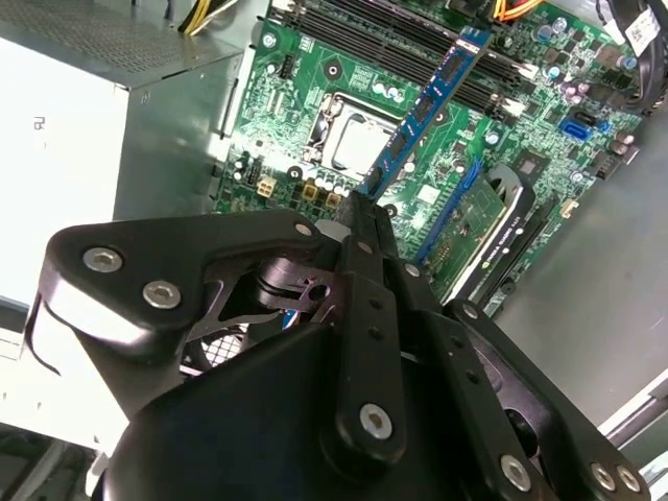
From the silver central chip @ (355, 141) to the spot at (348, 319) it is 8.3 inches.
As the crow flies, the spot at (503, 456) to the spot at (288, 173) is 10.0 inches.
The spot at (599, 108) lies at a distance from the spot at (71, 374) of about 12.0 inches.
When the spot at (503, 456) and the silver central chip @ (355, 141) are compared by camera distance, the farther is the silver central chip @ (355, 141).
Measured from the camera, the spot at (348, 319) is 3.4 inches away.
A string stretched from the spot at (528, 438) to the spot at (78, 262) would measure 4.0 inches.
